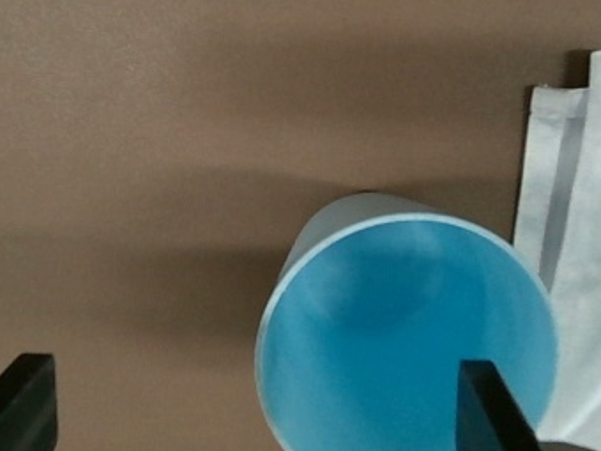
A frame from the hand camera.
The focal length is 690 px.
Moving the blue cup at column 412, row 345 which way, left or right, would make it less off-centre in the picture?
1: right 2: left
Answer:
2: left
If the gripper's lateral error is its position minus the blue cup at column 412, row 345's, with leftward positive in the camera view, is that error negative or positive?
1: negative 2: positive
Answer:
2: positive
